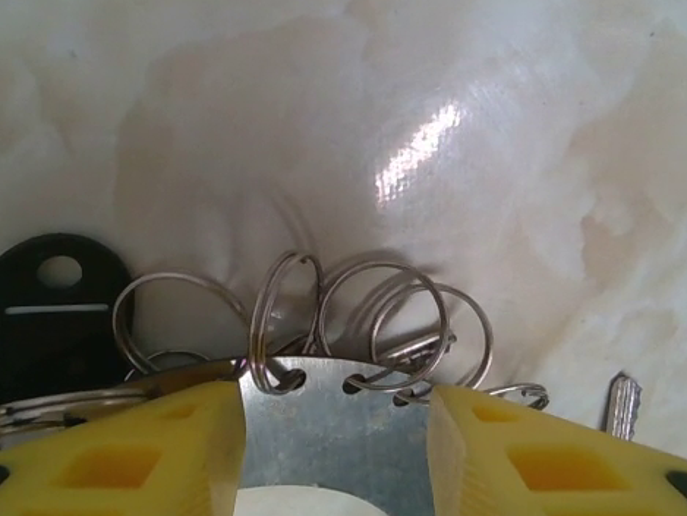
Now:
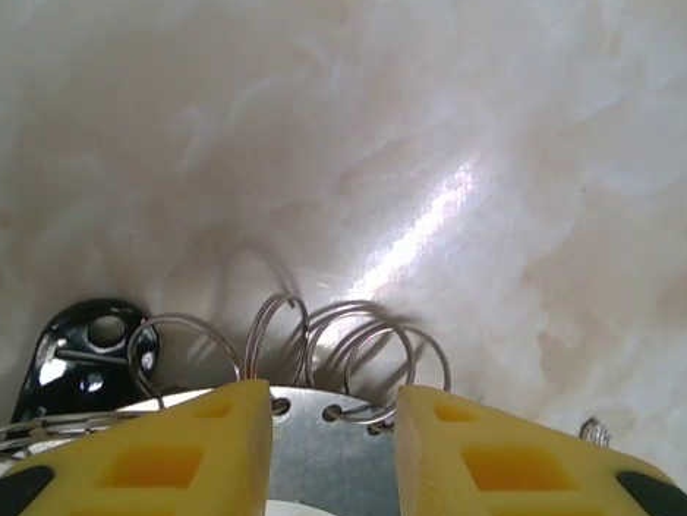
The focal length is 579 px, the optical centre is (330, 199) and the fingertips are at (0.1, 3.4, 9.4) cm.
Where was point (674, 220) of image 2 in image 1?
out of view
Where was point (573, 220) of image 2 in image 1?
[635, 73]
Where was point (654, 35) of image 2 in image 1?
out of view
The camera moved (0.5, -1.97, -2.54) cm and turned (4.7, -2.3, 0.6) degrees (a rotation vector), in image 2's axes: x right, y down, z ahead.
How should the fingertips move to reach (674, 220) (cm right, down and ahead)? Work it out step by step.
Match in image 1: out of view, so can't triangulate
Depth ≈ 13.7 cm
Right of the camera ≈ 8.3 cm
Down from the camera ≈ 0.5 cm
From the fingertips = (right, down, depth) − fingertips = (8.3, 0.5, 13.7) − (0.1, 3.4, 9.4) = (8.2, -2.9, 4.3) cm
Between the fingers? no
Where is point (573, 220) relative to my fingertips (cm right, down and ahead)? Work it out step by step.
Match in image 1: (635, 73)
Lens distortion: small
Without the rotation = (635, 73) rotated by (-4.7, 2.3, -0.6) degrees = (659, 116)
Shift in y = 116 − 220 = -104 px
Pixels from centre = 116 − 199 = -83 px
Depth = (focal length × move down − pixels from centre × move ahead) ÷ shift = (579 × (-1.97) − (-83) × (-2.54)) ÷ (-104) = (-1140.63 − 210.82) ÷ (-104) = -1351.45 ÷ (-104) = 13.0 cm
Right of the camera = (x − centre x) × depth ÷ focal length = (573 − 330) × 13.0 ÷ 579 = 5.5 cm
Down from the camera = (y − centre y) × depth ÷ focal length = (220 − 199) × 13.0 ÷ 579 = 0.5 cm
From the fingertips = (right, down, depth) − fingertips = (5.5, 0.5, 13.0) − (0.1, 3.4, 9.4) = (5.4, -2.9, 3.6) cm
Between the fingers? no
